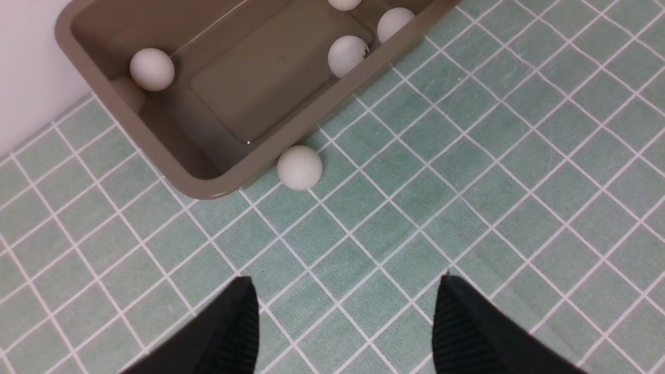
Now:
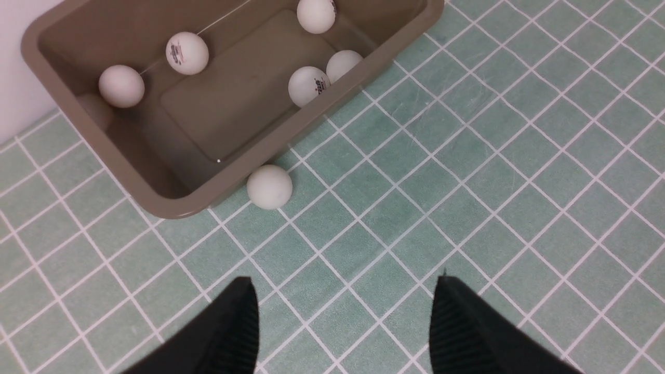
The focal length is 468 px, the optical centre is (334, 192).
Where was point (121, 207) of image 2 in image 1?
[155, 189]
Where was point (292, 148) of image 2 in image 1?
[321, 129]
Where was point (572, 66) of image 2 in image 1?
[613, 37]
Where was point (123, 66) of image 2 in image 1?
[153, 49]
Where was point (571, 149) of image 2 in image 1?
[612, 124]
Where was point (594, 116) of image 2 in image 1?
[636, 89]
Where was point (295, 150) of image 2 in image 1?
[325, 130]
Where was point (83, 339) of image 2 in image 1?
[122, 318]
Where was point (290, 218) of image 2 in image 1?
[320, 199]
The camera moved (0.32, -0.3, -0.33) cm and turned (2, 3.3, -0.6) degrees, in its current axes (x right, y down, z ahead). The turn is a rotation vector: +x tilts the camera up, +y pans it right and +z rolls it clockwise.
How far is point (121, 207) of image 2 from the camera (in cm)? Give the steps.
Same point in image 1: (155, 189)
Lens distortion: small
With the camera's turn undone = (155, 189) rotated by (-2, -3.3, 0.6) degrees = (123, 203)
Disparity in y = 203 − 207 = -4 px, too small to triangulate
Depth ≈ 42.4 cm
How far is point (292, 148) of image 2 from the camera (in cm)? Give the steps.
Same point in image 1: (321, 129)
Lens distortion: small
With the camera's turn undone = (321, 129) rotated by (-2, -3.3, 0.6) degrees = (295, 145)
Disparity in x = 295 − 292 = 3 px, too small to triangulate
Depth ≈ 44.9 cm
